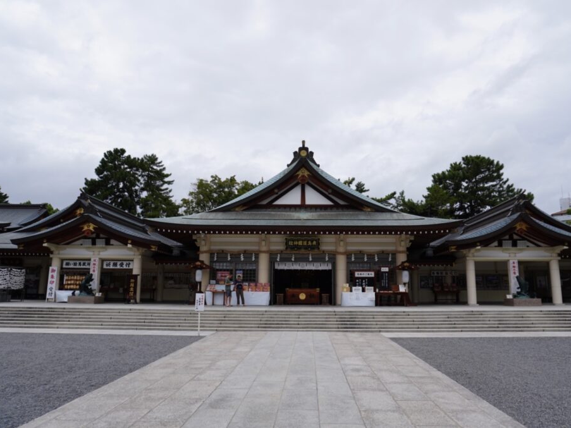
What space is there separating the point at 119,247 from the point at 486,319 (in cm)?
2023

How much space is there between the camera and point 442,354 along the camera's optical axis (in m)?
10.4

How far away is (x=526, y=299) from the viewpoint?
20.1 metres

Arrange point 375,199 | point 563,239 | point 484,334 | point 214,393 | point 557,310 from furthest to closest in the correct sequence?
point 375,199
point 563,239
point 557,310
point 484,334
point 214,393

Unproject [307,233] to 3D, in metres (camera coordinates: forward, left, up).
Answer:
(21.78, -1.31, -1.15)

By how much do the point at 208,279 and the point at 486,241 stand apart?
16.5m

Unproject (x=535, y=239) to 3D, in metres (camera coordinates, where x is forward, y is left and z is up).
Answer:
(21.46, -14.81, -1.50)

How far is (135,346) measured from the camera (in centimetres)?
1182

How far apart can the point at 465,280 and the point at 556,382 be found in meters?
18.3

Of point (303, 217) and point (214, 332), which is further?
point (303, 217)

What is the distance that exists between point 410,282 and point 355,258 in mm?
4793

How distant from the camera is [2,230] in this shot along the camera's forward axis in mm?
31922

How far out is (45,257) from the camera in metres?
25.8

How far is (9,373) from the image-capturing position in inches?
333

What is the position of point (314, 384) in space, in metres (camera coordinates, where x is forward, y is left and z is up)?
(7.23, -0.57, -3.33)

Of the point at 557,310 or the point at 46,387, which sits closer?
the point at 46,387

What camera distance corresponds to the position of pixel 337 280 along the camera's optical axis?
73.1ft

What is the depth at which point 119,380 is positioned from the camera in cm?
771

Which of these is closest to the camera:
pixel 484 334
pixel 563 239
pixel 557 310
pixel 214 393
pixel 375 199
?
pixel 214 393

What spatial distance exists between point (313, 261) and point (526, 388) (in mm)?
15830

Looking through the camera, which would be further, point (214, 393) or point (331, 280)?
point (331, 280)

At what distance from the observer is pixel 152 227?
21.6 m

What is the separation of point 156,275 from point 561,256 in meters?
26.0
